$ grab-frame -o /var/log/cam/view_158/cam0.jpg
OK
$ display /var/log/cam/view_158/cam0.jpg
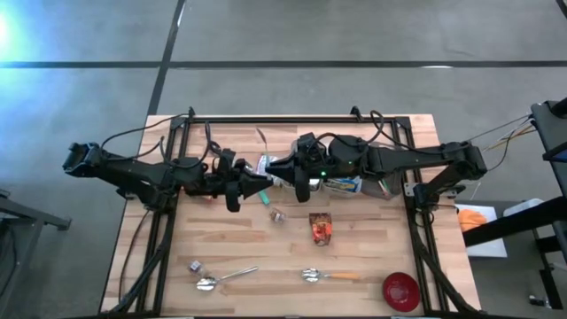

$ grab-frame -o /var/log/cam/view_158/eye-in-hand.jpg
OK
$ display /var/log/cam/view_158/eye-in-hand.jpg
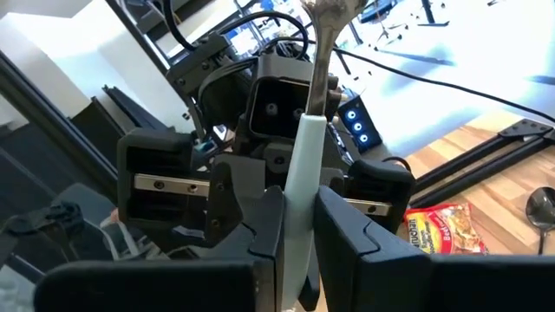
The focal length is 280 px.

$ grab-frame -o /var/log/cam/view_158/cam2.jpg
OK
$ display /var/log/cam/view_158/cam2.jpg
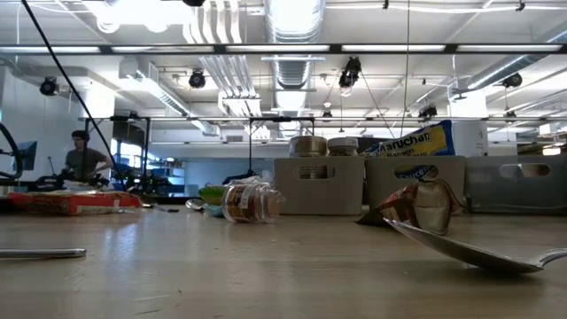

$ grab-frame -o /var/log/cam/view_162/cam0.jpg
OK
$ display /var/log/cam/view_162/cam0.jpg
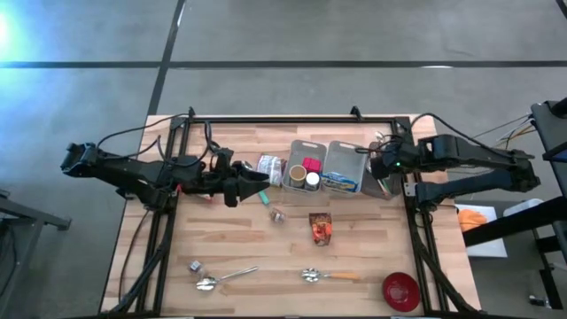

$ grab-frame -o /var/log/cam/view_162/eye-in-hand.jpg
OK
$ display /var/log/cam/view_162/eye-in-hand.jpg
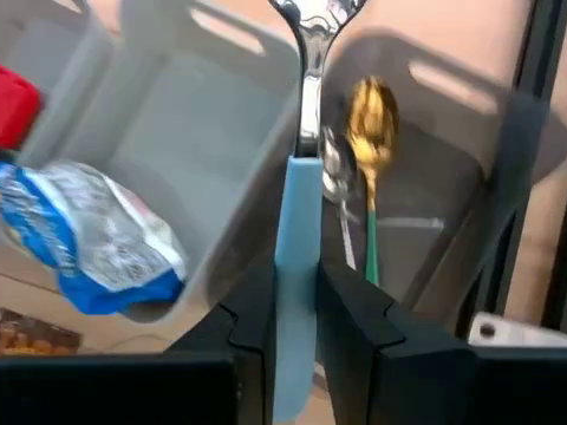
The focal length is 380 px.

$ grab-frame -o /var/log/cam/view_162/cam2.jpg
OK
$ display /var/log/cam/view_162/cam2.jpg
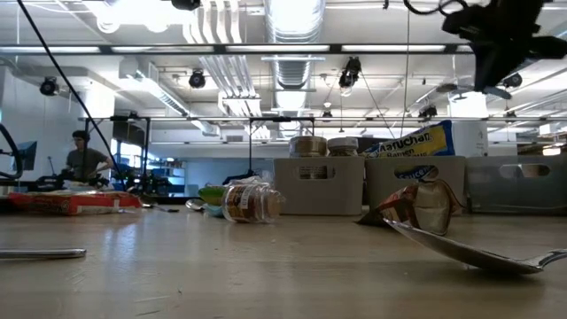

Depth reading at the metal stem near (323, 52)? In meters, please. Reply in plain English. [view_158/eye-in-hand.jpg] Relative to the camera, the metal stem near (323, 52) sits at a depth of 0.09 meters.
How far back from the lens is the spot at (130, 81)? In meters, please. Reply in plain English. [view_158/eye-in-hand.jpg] The spot at (130, 81) sits 3.37 meters from the camera.
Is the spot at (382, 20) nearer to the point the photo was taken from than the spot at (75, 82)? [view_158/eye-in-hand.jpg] Nope
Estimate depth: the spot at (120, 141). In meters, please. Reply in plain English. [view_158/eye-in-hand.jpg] Measured from the camera, the spot at (120, 141) is 0.15 meters away.
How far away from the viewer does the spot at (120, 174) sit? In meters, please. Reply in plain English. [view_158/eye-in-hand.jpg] The depth of the spot at (120, 174) is 0.16 meters.
